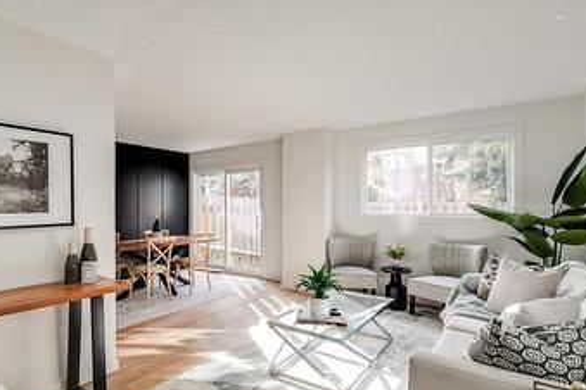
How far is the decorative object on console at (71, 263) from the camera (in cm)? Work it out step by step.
Opposite edges: (72, 242), (72, 284)
Real span ~ 27.4 cm
Span in pixels = 284 - 242 = 42 px
Focal length ~ 340 px
Depth = focal length * real span / span in pixels = 340 * 27.4 / 42 = 221.8 cm
